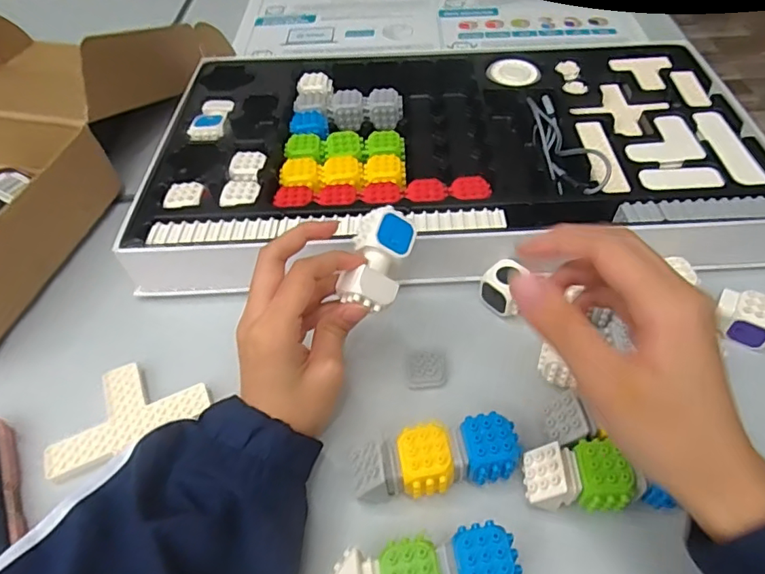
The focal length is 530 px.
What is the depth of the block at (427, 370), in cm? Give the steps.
Endpoints: (406, 370), (448, 370)
Actual span ≈ 3.0 cm
Span in the image = 448 − 406 = 42 px
Distance from the camera = focal length × actual span ÷ span in the image = 530 × 3.0 ÷ 42 = 37.9 cm
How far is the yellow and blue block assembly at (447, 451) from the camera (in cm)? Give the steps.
Endpoints: (353, 474), (518, 440)
Actual span ≈ 10.4 cm
Span in the image = √((518 − 353)² + (474 − 440)²) = 168 px
Distance from the camera = focal length × actual span ÷ span in the image = 530 × 10.4 ÷ 168 = 32.8 cm
